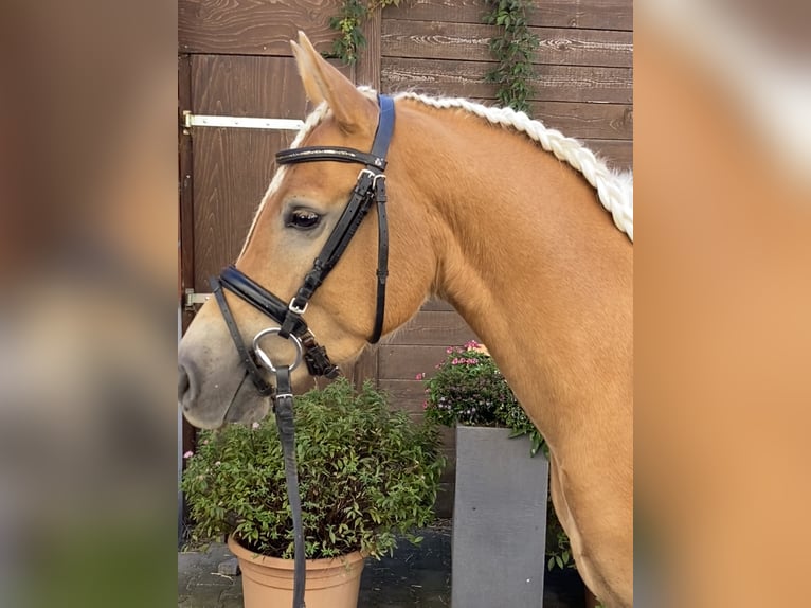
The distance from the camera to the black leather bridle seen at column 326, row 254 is 115.5 centimeters.
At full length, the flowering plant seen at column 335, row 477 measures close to 60.1 centimeters.
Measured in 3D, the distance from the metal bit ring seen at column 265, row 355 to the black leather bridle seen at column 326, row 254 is 17.8 centimeters.
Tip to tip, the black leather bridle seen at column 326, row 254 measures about 46.7 centimeters.
